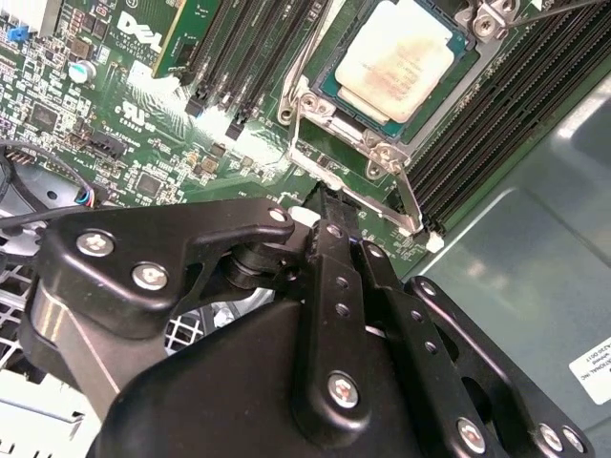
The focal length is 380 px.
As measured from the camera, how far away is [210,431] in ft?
0.172

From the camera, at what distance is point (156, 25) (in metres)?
0.167

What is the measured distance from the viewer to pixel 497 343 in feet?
0.549

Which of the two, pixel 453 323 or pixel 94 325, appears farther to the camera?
pixel 453 323

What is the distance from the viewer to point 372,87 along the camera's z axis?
17.5 centimetres

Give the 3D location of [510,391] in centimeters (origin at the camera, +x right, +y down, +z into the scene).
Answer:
(4.9, 3.9, 8.9)

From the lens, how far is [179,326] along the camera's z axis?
0.818ft

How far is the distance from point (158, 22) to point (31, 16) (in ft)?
0.168

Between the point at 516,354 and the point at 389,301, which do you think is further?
the point at 516,354

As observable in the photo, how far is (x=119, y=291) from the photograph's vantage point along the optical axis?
0.063 meters

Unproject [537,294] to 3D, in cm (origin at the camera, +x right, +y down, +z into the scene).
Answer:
(10.1, 2.9, 16.2)

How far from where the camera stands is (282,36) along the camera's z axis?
16.9cm

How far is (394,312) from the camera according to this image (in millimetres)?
94

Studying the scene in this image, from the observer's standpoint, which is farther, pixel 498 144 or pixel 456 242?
pixel 456 242

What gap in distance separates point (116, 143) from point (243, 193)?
71 mm

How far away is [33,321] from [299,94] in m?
0.143

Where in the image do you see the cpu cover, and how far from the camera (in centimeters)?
[304, 119], 19.1 centimeters

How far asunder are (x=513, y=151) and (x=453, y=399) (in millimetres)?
167
